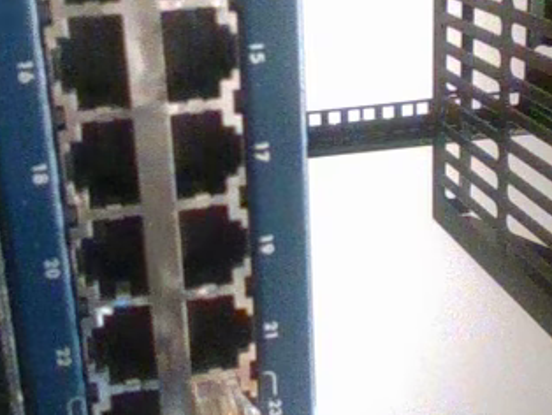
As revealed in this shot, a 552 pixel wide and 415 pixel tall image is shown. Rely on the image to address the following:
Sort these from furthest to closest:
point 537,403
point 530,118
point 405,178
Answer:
point 537,403 > point 405,178 > point 530,118

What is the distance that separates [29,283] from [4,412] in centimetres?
1.8

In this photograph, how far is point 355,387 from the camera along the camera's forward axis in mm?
2728

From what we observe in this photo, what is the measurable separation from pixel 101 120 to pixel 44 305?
0.090 ft

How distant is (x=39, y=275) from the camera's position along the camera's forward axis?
0.149m

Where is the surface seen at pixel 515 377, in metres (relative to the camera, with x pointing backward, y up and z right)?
(-2.817, -0.447, 0.631)

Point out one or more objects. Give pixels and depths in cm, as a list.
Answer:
- blue switch [16, 215]: 14.5 cm

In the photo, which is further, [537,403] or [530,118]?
[537,403]

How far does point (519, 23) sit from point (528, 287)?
0.373 ft

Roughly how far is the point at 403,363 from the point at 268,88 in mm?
2644

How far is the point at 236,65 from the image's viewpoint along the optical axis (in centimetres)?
14.7

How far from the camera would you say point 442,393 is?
2782 mm

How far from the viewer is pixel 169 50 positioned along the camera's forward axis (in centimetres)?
14.5

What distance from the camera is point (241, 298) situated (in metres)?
0.158

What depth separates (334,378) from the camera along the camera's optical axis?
2708mm

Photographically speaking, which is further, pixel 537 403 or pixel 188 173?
pixel 537 403

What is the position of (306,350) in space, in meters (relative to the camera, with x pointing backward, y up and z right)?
(-0.163, -0.022, 0.005)

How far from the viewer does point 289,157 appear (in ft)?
0.500
